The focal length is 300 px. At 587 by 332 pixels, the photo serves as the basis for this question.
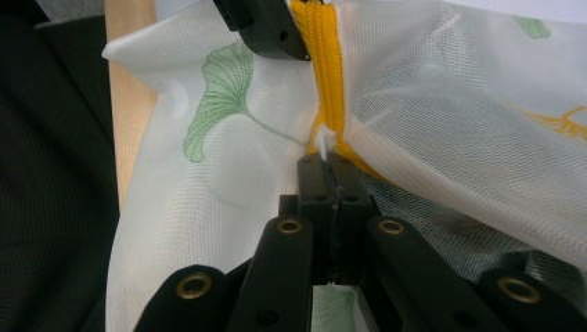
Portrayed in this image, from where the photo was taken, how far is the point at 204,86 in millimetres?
138

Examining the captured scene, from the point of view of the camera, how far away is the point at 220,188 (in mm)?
120

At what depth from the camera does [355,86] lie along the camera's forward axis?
0.099m

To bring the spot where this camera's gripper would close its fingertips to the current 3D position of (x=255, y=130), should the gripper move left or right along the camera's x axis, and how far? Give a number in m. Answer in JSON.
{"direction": "left", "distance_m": 0.024}

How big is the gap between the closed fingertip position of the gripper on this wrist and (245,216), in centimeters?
3.3

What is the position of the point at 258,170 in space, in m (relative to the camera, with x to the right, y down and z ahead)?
(-0.014, 0.002, 0.122)

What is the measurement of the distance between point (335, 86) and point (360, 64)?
1.7 centimetres

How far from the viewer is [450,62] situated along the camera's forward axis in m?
0.100

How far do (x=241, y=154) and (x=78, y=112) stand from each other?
18.9 centimetres

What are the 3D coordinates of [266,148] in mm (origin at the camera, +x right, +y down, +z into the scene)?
(-11, -7, 122)

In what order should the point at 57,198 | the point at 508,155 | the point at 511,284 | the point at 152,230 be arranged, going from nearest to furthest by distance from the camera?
the point at 511,284 < the point at 508,155 < the point at 152,230 < the point at 57,198

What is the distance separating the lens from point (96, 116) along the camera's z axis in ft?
0.784

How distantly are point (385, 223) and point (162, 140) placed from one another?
11.8 centimetres

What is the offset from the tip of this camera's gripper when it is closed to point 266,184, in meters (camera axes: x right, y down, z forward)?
(-0.020, 0.001, 0.010)

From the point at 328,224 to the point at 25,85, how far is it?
269 millimetres

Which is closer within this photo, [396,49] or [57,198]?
[396,49]

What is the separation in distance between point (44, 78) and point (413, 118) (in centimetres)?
27.5

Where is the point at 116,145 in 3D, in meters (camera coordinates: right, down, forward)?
(-0.112, -0.013, 0.191)

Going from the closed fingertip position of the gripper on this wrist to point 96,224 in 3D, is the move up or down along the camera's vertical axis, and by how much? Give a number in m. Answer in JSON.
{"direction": "down", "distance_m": 0.038}

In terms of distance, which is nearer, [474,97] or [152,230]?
[474,97]

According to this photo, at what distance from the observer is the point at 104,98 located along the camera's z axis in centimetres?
24.1

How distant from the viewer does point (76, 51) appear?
0.249 meters

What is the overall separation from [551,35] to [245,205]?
0.174m

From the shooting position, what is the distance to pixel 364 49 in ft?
0.325

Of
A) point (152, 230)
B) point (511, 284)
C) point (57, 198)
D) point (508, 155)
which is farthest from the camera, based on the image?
point (57, 198)

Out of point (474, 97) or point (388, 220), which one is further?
point (474, 97)

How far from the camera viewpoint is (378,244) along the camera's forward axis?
0.213 feet
